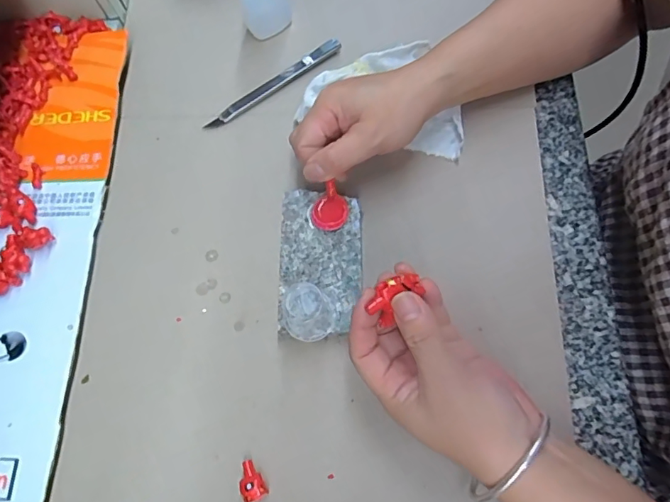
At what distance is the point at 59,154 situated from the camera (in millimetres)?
417

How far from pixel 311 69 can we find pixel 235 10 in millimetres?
130

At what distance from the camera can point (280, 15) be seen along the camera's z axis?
0.45 m

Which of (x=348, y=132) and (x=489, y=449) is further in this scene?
(x=348, y=132)

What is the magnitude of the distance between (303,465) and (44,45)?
17.81 inches

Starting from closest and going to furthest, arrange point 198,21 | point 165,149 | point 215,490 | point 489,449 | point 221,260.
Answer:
point 489,449, point 215,490, point 221,260, point 165,149, point 198,21

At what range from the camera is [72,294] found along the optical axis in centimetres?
37.0

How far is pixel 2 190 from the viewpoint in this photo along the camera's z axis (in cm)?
39.6

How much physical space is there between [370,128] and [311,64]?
149 mm

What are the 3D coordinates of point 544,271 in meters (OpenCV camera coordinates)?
(0.155, 0.015, 0.362)

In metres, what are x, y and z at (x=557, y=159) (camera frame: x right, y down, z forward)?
(0.177, -0.072, 0.392)

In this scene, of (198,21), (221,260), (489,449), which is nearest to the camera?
(489,449)

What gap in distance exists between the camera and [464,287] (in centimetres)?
36.5

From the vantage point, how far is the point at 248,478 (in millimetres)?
317

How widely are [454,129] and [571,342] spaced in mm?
189

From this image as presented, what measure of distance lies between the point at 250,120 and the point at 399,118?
157 mm

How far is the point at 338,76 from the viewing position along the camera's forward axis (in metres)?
0.42

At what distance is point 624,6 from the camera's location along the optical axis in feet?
1.17

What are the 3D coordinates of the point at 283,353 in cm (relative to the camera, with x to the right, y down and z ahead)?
(-3.8, 7.6, 35.1)

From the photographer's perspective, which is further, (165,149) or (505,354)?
(165,149)

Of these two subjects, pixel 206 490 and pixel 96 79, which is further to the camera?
pixel 96 79

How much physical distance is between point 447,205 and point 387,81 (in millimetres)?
109

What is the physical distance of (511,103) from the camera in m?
0.42
